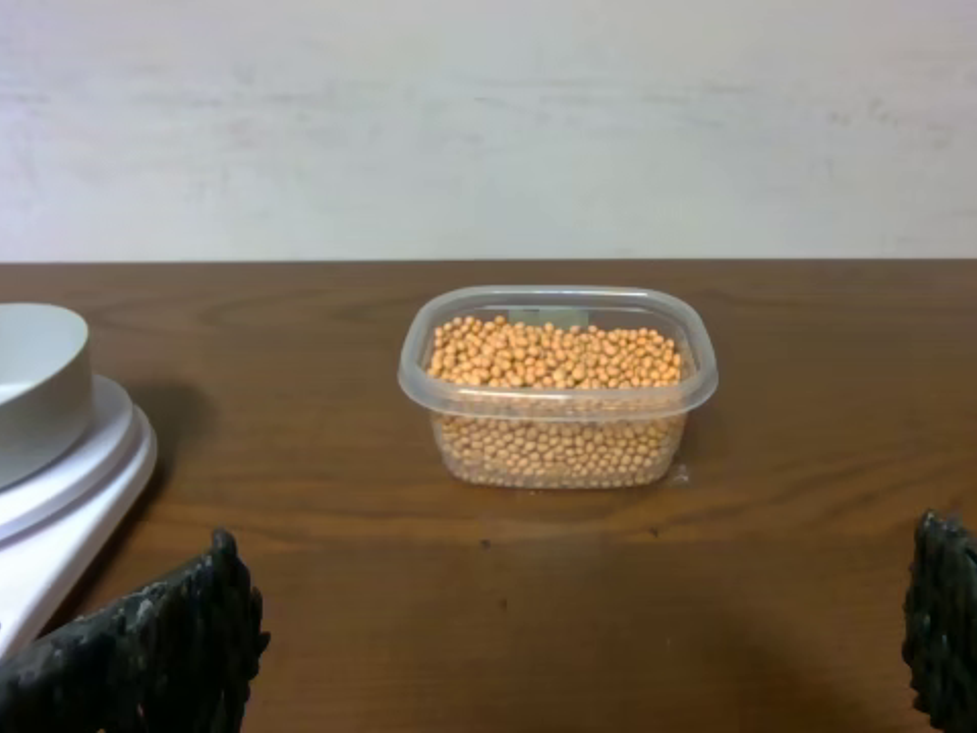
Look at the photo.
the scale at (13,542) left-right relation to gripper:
Left
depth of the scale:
28 cm
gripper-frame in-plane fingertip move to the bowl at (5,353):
28 cm to the left / 6 cm down
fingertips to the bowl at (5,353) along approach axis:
22 cm
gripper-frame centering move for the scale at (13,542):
23 cm to the left / 11 cm down
